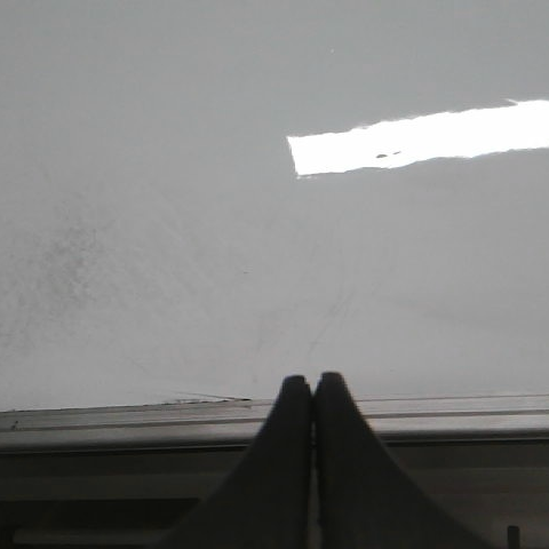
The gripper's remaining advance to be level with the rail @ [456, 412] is 12.3 centimetres.
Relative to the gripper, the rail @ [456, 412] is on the right.
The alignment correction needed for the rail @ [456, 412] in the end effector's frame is 6.9 centimetres to the right and 8.8 centimetres down.
